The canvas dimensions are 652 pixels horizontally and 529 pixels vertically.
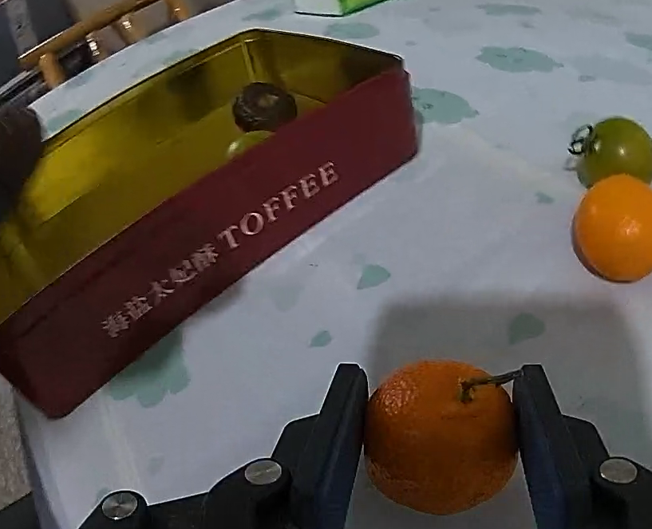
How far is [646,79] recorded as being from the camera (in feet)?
0.859

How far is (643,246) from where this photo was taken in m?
0.142

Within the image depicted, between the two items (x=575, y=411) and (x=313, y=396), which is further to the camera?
(x=313, y=396)

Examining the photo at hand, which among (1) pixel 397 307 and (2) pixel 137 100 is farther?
(2) pixel 137 100

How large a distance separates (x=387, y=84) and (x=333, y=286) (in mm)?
96

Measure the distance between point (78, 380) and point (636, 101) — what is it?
33.2 cm

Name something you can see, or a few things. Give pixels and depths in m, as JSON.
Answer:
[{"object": "stemmed mandarin", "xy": [440, 436], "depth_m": 0.101}, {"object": "bright orange", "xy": [619, 228], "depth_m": 0.146}, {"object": "open red toffee tin", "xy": [220, 237], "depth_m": 0.199}]

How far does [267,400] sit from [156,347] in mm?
63

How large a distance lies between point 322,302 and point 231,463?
7.2 centimetres

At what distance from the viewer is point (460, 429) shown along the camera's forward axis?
100 millimetres

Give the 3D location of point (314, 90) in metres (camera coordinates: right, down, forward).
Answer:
(-0.011, -0.114, 0.313)

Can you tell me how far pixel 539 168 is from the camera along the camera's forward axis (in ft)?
0.715

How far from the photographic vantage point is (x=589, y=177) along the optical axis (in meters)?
0.190

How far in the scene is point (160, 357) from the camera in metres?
0.195

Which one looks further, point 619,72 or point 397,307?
point 619,72

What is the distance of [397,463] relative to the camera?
10.4 cm

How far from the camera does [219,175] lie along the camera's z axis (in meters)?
0.186

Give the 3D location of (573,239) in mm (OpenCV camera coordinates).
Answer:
(99, -10, 180)
